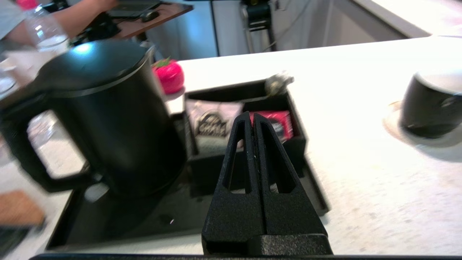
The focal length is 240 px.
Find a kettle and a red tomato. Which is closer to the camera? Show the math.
Kettle: at (95, 85), depth ≈ 23.5 cm
Red tomato: at (167, 69), depth ≈ 50.8 cm
Comparison: 23.5 < 50.8
Closer: kettle
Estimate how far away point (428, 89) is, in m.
0.33
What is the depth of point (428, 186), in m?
0.32
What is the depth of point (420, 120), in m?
0.36
